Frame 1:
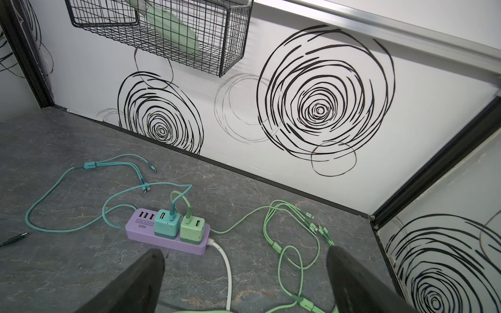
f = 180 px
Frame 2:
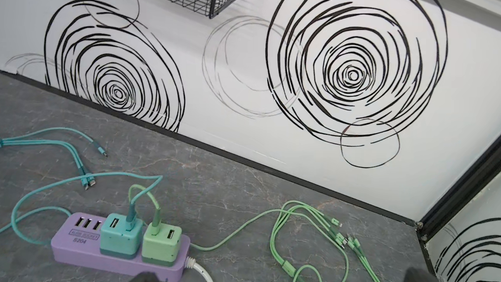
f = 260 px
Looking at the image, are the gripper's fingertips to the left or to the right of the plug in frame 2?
right
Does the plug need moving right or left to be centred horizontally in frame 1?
right
